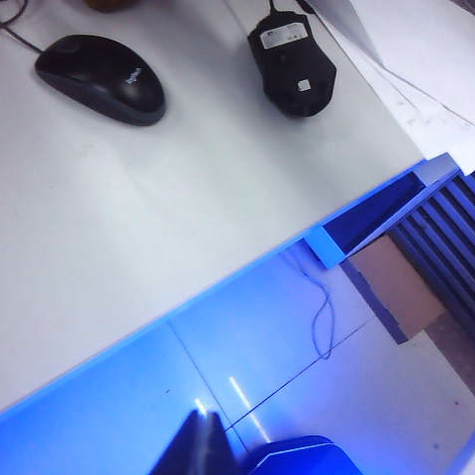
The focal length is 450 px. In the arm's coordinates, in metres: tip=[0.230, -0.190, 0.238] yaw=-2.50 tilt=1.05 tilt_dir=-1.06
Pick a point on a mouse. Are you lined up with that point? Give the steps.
Mouse: pixel (291, 67)
Spot straight below the gripper: (150, 474)
Gap right in the picture: about 0.086 m
Gap up in the picture: about 0.341 m
Picture right, in the arm's axes = (cos(yaw), sin(yaw)) = (cos(-2.50), sin(-2.50)) = (-0.801, -0.598)
Picture up, in the arm's axes = (-sin(yaw), cos(yaw)) = (0.598, -0.801)
Move = gap right * picture right + gap up * picture up = 0.086 * (-0.801, -0.598) + 0.341 * (0.598, -0.801) = (0.135, -0.325) m
Goal = tip + move = (0.230, -0.190) + (0.135, -0.325) = (0.365, -0.515) m
Distance to move = sqrt(0.135^2 + (-0.325)^2) = 0.352 m
Lined up (within 0.02 m)? 0.352 >= 0.02, so no
